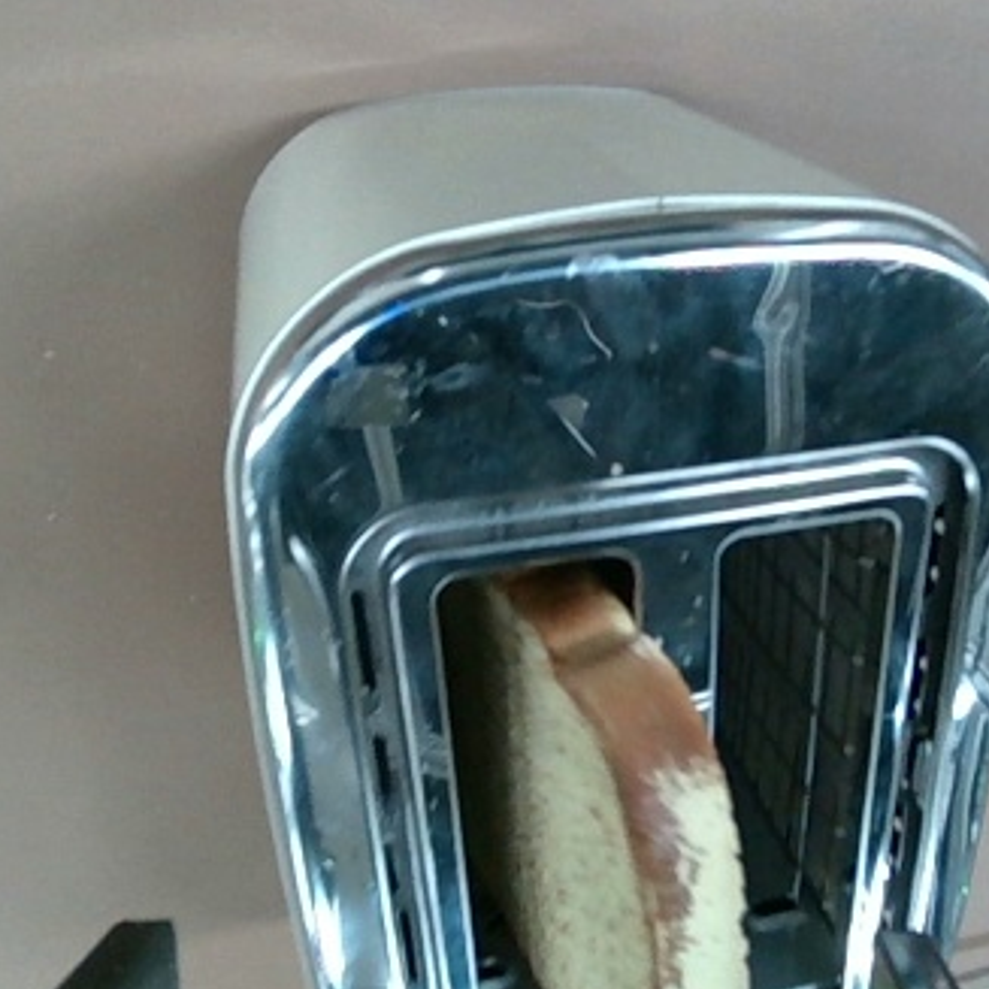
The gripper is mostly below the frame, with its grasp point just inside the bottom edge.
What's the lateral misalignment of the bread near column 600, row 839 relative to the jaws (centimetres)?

0.9 cm right

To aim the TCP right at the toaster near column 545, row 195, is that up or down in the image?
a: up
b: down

a

